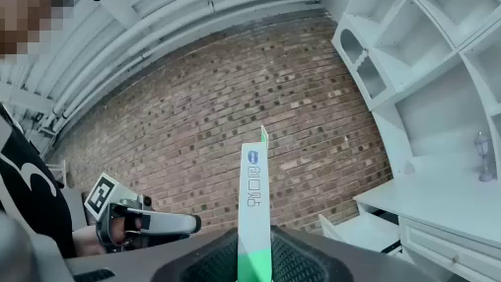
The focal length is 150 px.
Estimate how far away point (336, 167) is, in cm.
98.6
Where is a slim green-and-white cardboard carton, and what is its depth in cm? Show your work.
Location: (252, 198)
Endpoints: (239, 208), (269, 208)
Apparent size = 269 - 239 = 30 px
Physical size ≈ 2.3 cm
Distance from the camera = focal length * physical size / apparent size = 150 * 2.3 / 30 = 11.5 cm
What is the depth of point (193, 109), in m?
1.149
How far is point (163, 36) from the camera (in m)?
1.104
